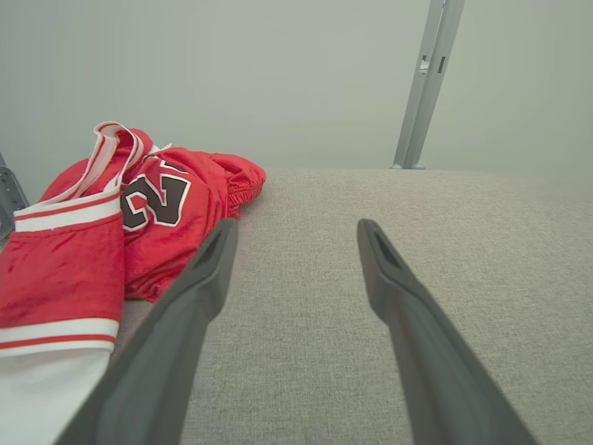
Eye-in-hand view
Question: Which of these is closer to the viewer: the spot at (71, 182) or the spot at (380, 73)?
Answer: the spot at (71, 182)

Question: Is the spot at (384, 356) more remote from the camera than the spot at (506, 293)?
Answer: no

Question: What's the distance to the spot at (178, 115) from the camera position? A rough figure will do.
Answer: 26 inches

Question: How far is it from the spot at (178, 115) over to the spot at (384, 356)? A rough figure will do.
Answer: 26 inches

Question: Guess how far the spot at (341, 290) is from the lens. A rough figure will do.
Answer: 10 inches

Question: What's the z-distance of the spot at (364, 81) from the camera? A rough figure will do.
Answer: 26 inches

